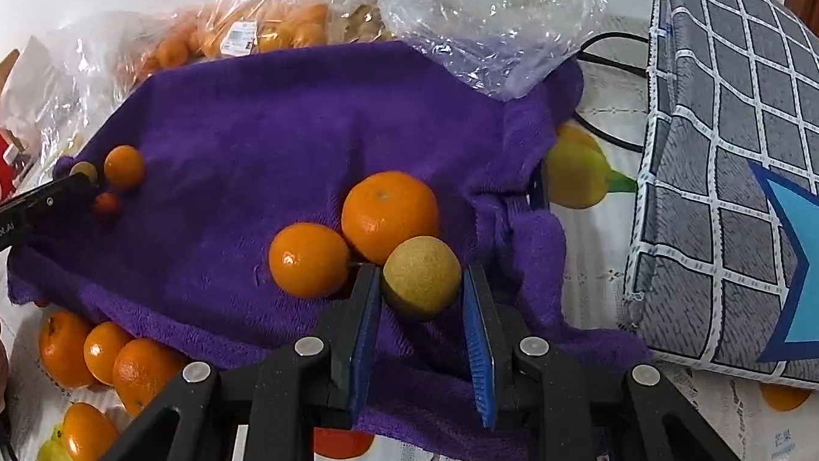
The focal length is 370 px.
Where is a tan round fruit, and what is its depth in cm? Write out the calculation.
Position in the image: (422, 276)
Endpoints: (399, 243), (442, 312)
Size in pixels = √((442 - 399)² + (312 - 243)²) = 81 px
Real size ≈ 2.6 cm
Depth = focal length · real size / size in pixels = 370 · 2.6 / 81 = 11.9 cm
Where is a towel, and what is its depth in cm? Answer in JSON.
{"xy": [269, 120], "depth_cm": 24.8}
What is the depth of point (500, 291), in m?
0.138
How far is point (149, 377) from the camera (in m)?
0.097
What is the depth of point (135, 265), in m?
0.168
